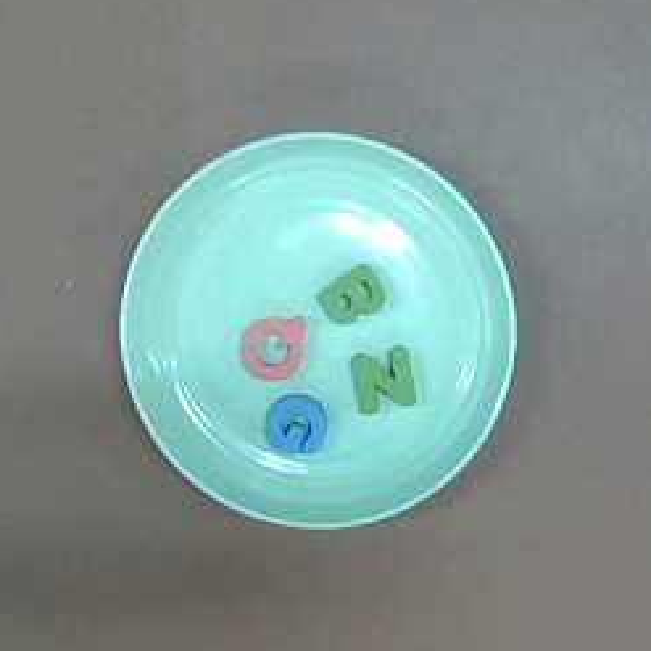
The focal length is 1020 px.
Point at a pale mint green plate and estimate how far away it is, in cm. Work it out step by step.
Pixel: (325, 417)
Endpoints: (318, 133), (318, 528)
Apparent span = 528 − 133 = 395 px
Real span ≈ 19.7 cm
Distance = focal length × real span / apparent span = 1020 × 19.7 / 395 = 50.9 cm
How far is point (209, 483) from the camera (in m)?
0.525
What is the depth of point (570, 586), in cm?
56.1
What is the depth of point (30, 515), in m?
0.549
